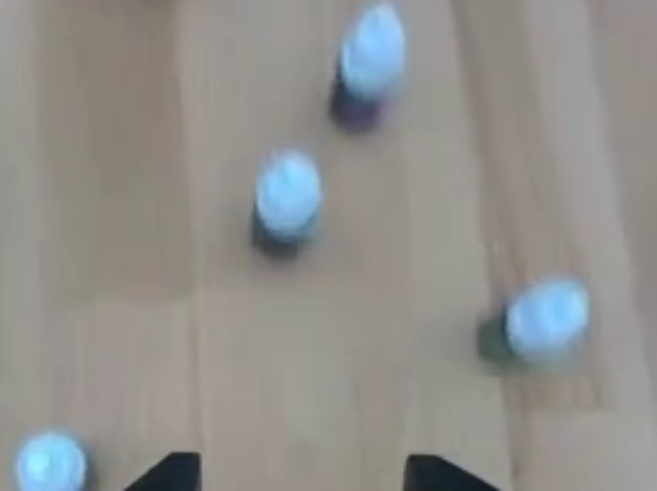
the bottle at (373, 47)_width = 1.8 centimeters
